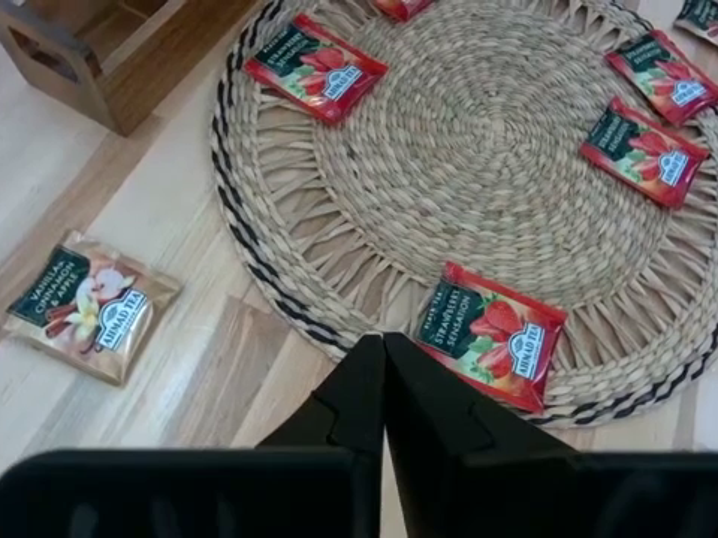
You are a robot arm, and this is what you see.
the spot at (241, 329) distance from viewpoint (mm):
265
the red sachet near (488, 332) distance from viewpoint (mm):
268
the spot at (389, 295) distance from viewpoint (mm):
282
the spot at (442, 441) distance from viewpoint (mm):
62
